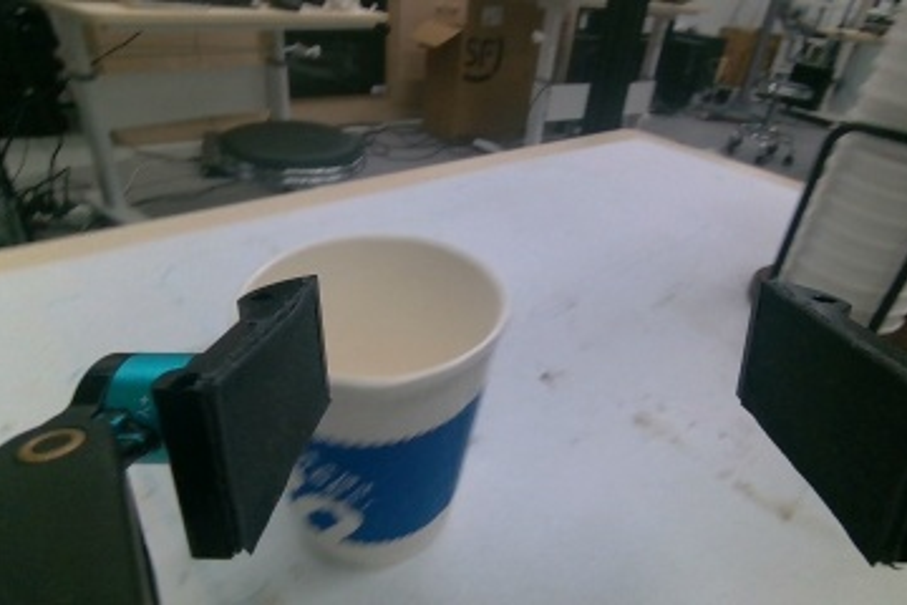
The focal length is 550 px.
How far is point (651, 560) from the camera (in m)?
0.200
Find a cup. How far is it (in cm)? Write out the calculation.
Location: (411, 296)
Edge pixels: (366, 237), (426, 546)
Span in the image = √((426 − 366)² + (546 − 237)²) = 315 px
True span ≈ 10.9 cm
Distance = focal length × true span ÷ span in the image = 550 × 10.9 ÷ 315 = 19.0 cm
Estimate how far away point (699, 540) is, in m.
0.209
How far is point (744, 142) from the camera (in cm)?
332.8
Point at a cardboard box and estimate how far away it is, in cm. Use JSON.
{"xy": [482, 54], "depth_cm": 249.6}
